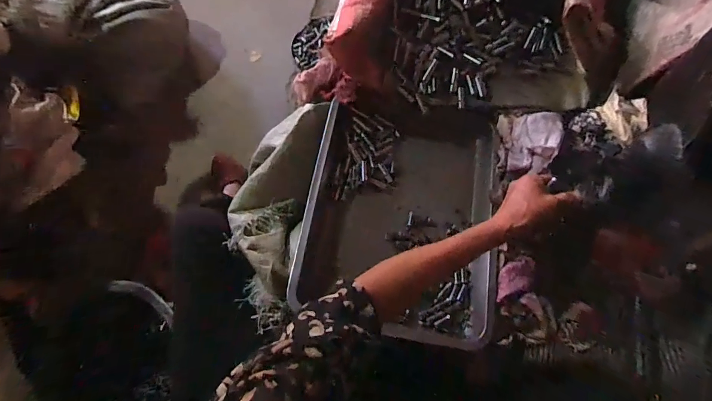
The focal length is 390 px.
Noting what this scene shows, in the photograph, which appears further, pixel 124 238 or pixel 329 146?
pixel 124 238

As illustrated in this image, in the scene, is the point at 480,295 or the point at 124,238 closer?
the point at 480,295

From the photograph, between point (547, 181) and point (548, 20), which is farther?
point (548, 20)

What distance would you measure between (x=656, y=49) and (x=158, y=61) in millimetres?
1182

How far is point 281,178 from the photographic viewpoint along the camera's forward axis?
644 mm

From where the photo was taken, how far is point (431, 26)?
2.105 feet

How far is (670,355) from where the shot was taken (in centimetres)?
48.7

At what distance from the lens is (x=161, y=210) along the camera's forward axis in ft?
3.693

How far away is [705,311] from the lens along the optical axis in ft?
1.633

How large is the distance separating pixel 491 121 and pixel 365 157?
0.693 feet

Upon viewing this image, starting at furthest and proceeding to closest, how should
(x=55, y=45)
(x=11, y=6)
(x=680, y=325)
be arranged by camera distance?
(x=55, y=45)
(x=11, y=6)
(x=680, y=325)

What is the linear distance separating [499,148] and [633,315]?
0.962 ft

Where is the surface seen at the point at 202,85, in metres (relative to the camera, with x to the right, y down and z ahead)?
(-0.498, -0.374, 1.275)

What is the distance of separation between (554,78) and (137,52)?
1058mm

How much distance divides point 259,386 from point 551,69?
0.635 m

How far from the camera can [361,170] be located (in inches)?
25.22

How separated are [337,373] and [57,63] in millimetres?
1014

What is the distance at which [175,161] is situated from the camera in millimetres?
1166

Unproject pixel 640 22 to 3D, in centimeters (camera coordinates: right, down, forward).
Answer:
(40.5, -25.3, 55.9)

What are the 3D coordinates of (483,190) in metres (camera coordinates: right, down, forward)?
(0.202, -0.016, 0.621)

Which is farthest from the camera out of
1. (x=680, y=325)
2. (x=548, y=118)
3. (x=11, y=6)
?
(x=11, y=6)

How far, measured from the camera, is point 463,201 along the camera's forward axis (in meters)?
0.629

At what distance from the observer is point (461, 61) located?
63.4 cm
